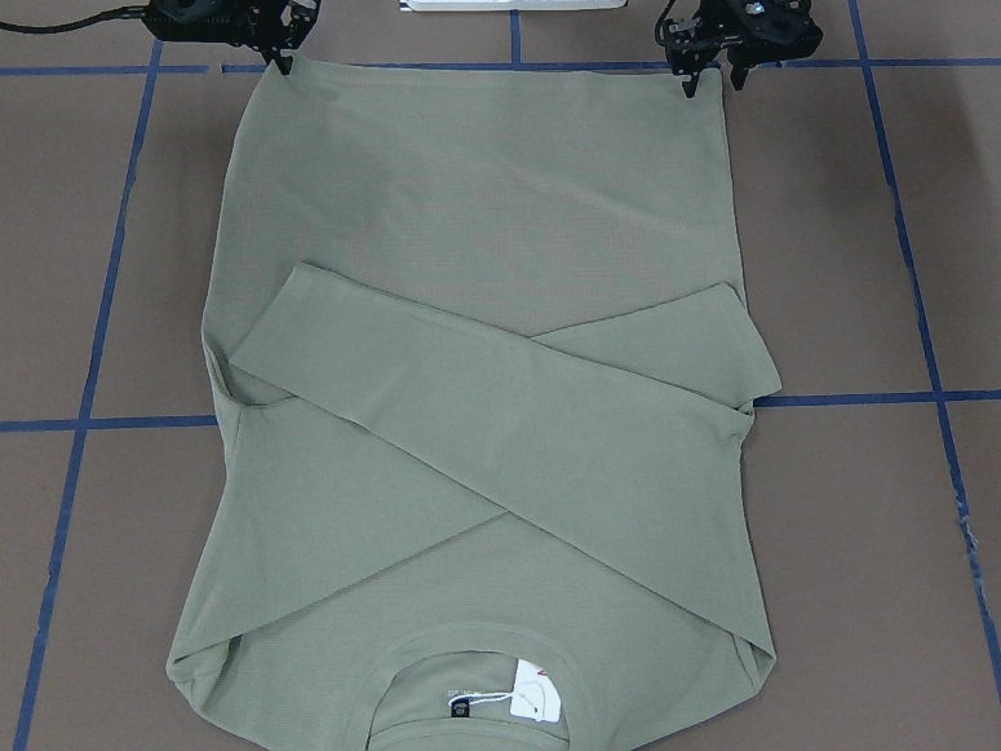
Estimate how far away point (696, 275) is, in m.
0.900
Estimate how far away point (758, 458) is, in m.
0.826
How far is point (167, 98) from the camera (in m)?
0.965
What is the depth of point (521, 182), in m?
0.929
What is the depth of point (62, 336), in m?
0.847
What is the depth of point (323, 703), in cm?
72.3
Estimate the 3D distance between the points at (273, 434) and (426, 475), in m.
0.145
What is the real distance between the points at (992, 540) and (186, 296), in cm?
79.3
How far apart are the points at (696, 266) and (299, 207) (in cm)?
41.2
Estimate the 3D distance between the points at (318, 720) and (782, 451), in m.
0.458
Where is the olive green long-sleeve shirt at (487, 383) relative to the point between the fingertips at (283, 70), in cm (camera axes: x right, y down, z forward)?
21.8, 31.4, -7.8
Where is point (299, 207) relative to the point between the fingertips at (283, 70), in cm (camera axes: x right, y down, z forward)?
1.7, 14.1, -0.3
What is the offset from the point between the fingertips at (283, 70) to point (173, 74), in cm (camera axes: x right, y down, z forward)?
-13.8, -0.9, 5.4
